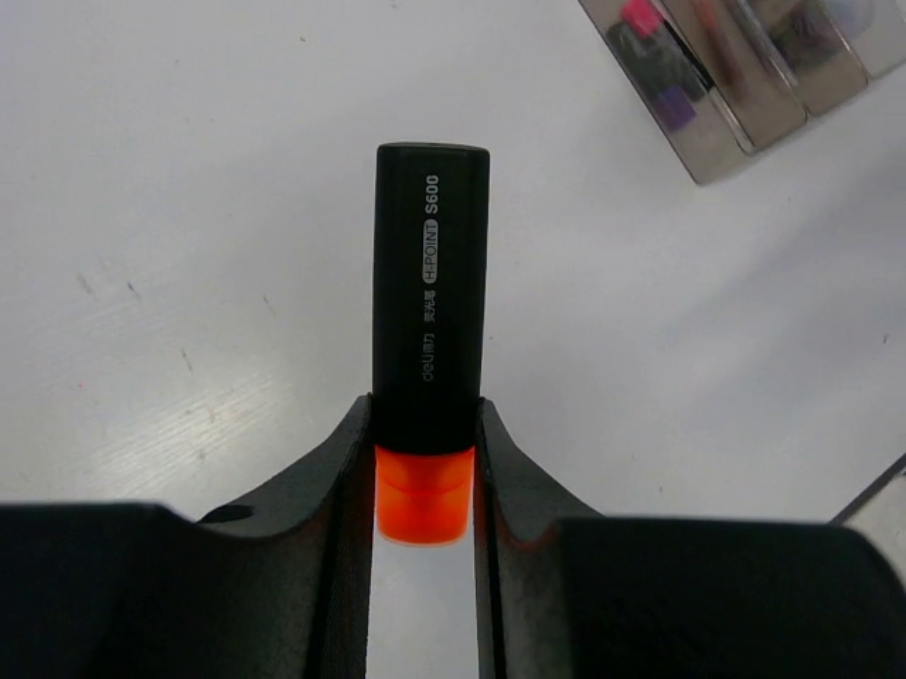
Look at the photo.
Tell me the distance from the viewpoint to the orange-ended black highlighter.
About 0.115 meters.
Teleop here, how wide is the orange-ended black highlighter so I can set the jaws?
About 0.026 meters.
